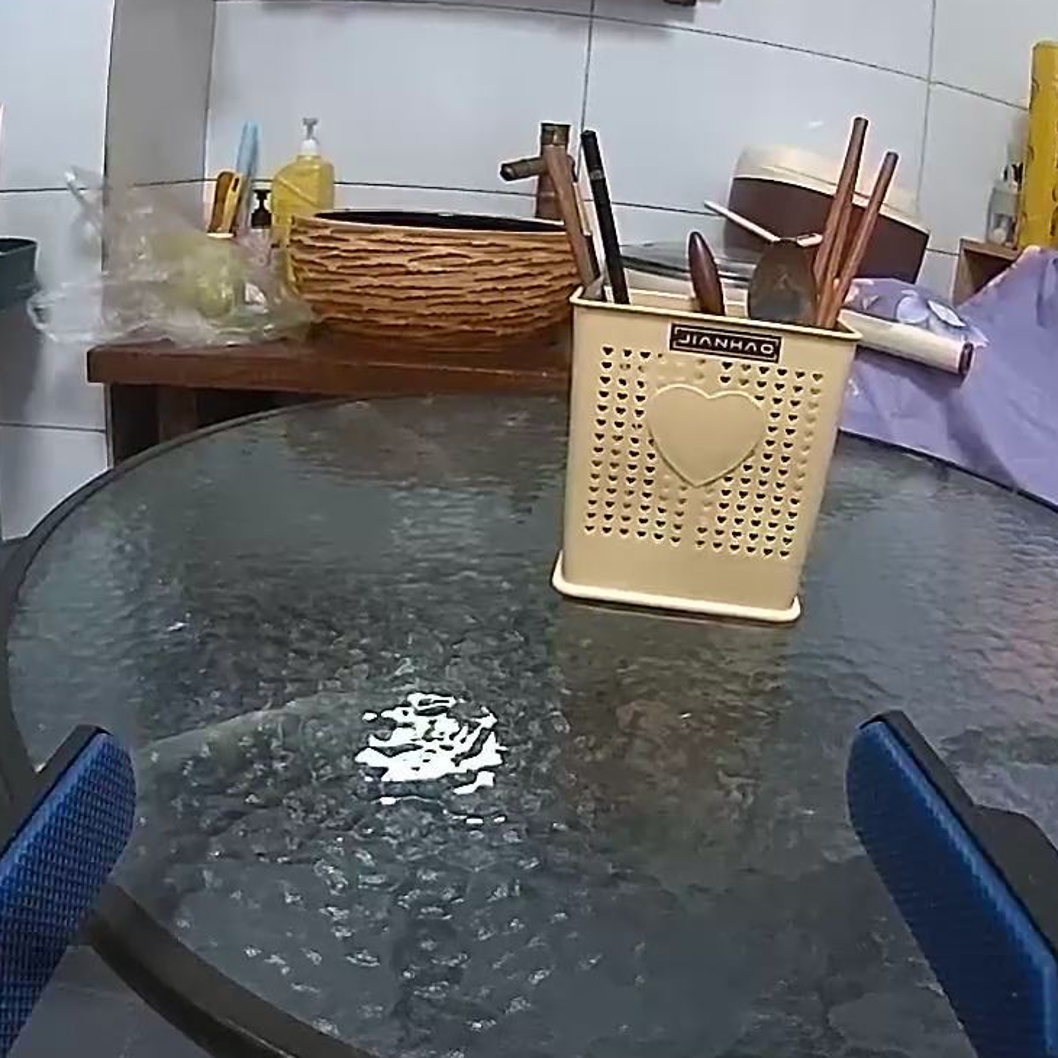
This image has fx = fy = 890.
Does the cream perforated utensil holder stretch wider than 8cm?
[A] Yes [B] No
[A]
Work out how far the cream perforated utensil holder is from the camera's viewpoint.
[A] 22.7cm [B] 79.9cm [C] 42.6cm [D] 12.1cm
[C]
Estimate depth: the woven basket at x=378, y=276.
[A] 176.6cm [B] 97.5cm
[B]
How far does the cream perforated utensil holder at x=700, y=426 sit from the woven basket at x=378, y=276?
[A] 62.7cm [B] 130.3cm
[A]
